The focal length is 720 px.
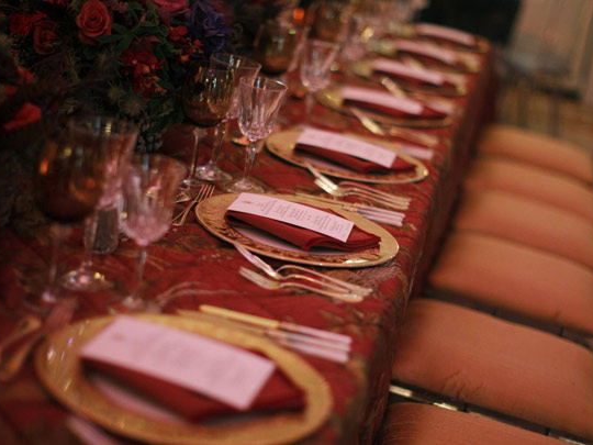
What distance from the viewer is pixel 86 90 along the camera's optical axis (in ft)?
3.73

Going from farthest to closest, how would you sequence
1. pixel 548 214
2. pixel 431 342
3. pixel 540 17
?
pixel 540 17 > pixel 548 214 > pixel 431 342

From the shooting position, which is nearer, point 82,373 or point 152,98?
point 82,373

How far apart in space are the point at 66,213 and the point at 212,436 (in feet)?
1.10

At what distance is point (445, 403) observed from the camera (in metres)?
1.51

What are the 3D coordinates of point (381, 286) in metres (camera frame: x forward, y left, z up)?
(1.10, -0.13, -0.10)

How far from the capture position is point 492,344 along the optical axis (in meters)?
1.62

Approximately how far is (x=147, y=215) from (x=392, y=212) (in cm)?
65

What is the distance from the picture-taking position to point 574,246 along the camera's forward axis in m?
2.31

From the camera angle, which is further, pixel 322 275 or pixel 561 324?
pixel 561 324

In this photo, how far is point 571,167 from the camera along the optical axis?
125 inches

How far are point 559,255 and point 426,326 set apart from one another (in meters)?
0.85

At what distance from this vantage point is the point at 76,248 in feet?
3.38

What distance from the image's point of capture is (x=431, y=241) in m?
1.87

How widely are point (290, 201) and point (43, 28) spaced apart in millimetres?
501

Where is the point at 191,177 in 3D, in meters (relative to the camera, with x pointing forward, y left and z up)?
(1.38, 0.20, 0.09)

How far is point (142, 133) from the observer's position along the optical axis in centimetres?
133

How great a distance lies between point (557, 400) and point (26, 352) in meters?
1.11

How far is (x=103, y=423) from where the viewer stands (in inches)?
26.8

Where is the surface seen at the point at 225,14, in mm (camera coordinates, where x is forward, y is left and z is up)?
(1560, 153, 450)

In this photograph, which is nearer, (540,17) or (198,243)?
(198,243)

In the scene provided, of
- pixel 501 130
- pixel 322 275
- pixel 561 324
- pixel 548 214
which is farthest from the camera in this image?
pixel 501 130

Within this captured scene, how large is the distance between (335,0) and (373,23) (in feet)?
1.37
